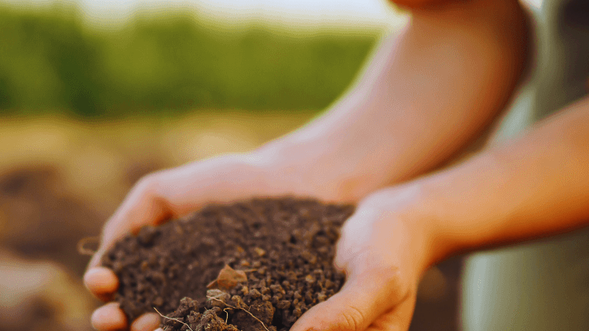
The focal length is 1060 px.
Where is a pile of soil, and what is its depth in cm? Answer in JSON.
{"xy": [232, 268], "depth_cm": 56.5}
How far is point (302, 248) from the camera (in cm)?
58.0
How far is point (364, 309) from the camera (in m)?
0.526
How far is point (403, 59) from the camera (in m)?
0.737
